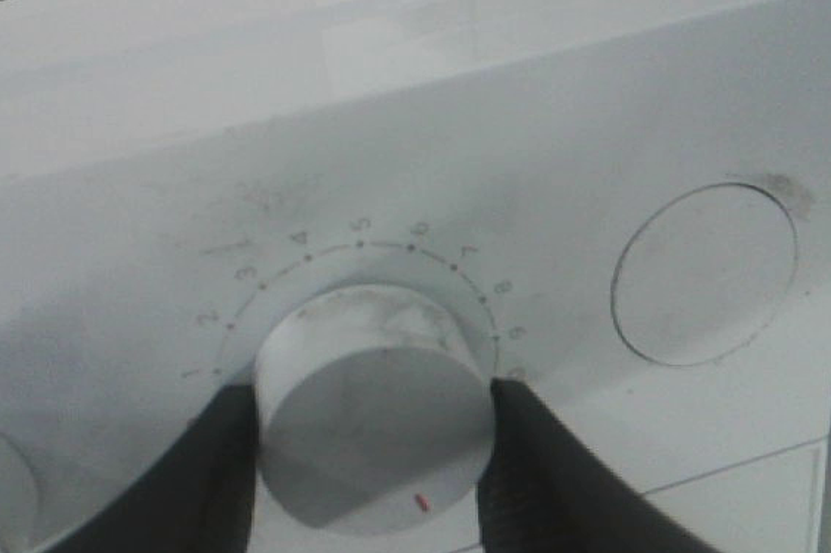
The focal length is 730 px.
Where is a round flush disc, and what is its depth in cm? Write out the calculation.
Position in the image: (705, 272)
Edge pixels: (629, 348), (778, 200)
Size in the image = sqrt((778 - 629)^2 + (348 - 200)^2) = 210 px
True size ≈ 3.6 cm
Distance = focal length * true size / size in the image = 730 * 3.6 / 210 = 12.5 cm
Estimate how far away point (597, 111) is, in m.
0.115
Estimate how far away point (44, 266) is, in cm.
10.7
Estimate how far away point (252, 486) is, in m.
0.113
